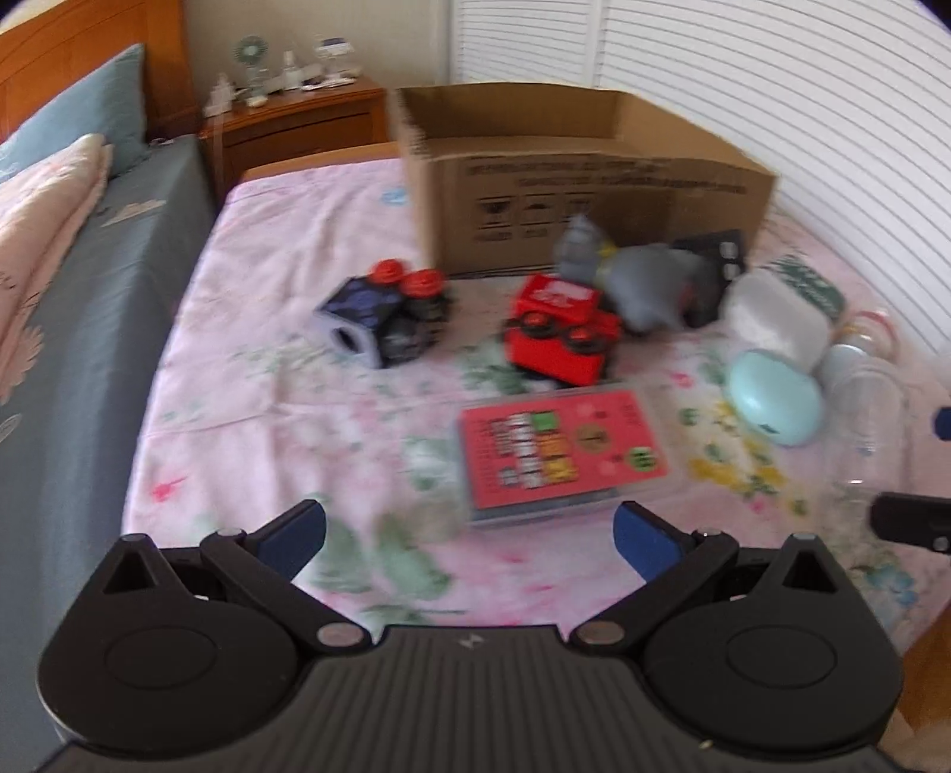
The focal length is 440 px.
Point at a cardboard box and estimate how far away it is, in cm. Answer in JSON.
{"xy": [500, 162], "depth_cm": 19.7}
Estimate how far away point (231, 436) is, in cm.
18.1
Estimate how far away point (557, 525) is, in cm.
15.9
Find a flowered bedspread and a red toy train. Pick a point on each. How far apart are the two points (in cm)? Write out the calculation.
Flowered bedspread: at (259, 420), depth ~ 18.7 cm
Red toy train: at (556, 333), depth ~ 18.5 cm
Difference in the image plane ~ 13.8 cm
Depth difference = 18.7 - 18.5 = 0.2 cm
Distance = sqrt(difference in the image plane**2 + depth difference**2) = sqrt(13.8**2 + 0.2**2) = 13.8 cm
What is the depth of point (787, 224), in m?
0.34
